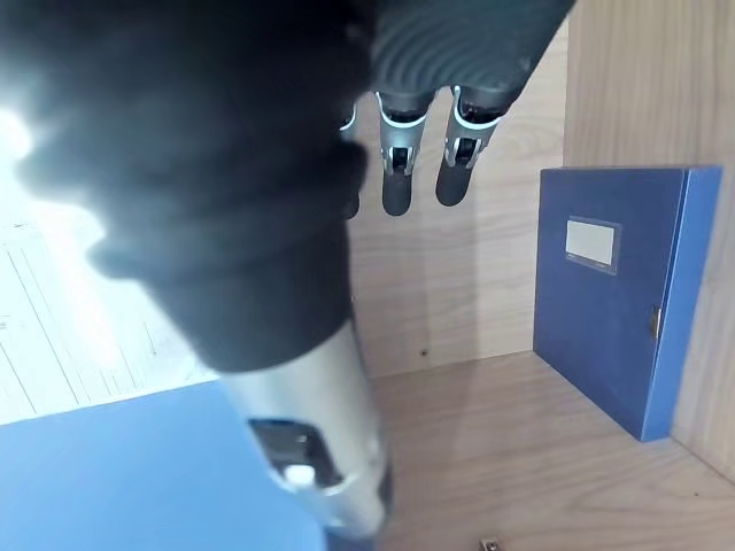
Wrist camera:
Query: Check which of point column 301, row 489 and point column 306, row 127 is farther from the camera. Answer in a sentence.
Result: In terms of distance to the camera, between point column 301, row 489 and point column 306, row 127 the larger belongs to point column 301, row 489.
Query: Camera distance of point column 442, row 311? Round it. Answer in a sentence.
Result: Point column 442, row 311 sits 0.55 m from the camera.
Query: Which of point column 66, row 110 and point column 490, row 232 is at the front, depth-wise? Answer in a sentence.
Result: In the depth comparison of point column 66, row 110 and point column 490, row 232, the closer one is point column 66, row 110.
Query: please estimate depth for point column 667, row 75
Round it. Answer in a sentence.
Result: In this image, the depth of point column 667, row 75 is roughly 0.33 m.
